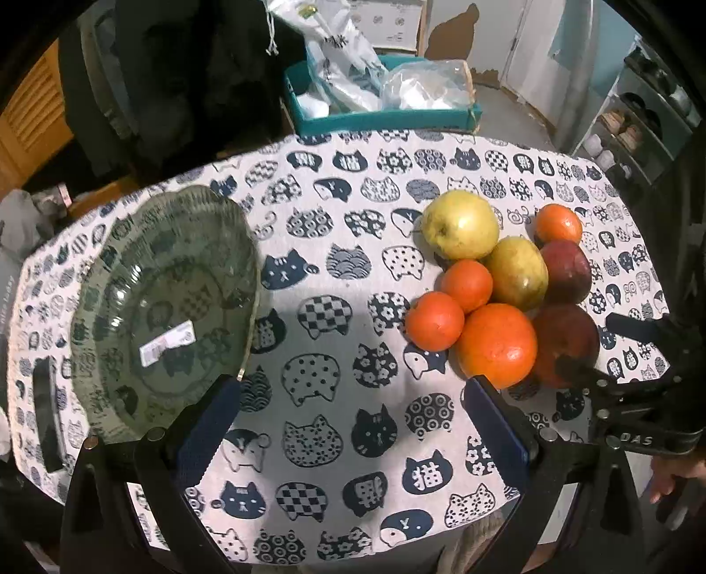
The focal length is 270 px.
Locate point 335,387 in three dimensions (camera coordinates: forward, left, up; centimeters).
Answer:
(18.1, 1.1, -6.2)

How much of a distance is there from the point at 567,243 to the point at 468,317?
0.14 m

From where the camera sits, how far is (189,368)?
203mm

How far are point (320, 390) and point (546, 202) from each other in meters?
0.38

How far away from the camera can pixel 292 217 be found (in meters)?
0.23

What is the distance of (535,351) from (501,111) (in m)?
1.56

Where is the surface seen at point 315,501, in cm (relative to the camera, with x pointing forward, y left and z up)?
(14.9, 2.5, -14.2)

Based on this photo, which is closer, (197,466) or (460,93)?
(197,466)

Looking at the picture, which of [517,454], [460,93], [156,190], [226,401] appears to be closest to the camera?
[517,454]

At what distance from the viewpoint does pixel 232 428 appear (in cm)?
18.1

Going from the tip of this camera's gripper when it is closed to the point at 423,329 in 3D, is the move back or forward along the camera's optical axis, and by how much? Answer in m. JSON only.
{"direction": "forward", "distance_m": 0.054}

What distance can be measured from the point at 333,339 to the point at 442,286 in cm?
9.7

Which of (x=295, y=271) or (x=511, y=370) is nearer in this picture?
(x=511, y=370)

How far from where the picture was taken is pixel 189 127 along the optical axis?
374mm

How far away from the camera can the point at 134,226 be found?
234 mm

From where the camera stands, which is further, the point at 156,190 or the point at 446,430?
the point at 156,190

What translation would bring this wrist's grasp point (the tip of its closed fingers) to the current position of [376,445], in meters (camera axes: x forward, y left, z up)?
(0.033, -0.017, -0.065)

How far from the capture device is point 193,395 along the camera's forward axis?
19.6cm

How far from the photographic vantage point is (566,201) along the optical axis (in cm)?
29.8

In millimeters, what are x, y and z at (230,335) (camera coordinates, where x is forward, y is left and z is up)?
(207, 100, -31)

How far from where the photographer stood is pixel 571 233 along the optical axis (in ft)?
0.72

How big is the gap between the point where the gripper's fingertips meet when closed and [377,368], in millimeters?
67

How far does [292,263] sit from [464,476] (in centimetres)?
22.0

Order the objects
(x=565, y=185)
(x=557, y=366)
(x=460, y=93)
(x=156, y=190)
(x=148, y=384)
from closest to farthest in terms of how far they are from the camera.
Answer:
1. (x=557, y=366)
2. (x=148, y=384)
3. (x=156, y=190)
4. (x=565, y=185)
5. (x=460, y=93)

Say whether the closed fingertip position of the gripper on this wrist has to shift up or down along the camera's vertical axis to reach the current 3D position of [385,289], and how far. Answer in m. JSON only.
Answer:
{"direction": "up", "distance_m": 0.042}

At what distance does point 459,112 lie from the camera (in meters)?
0.38

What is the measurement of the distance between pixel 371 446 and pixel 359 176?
0.25 meters
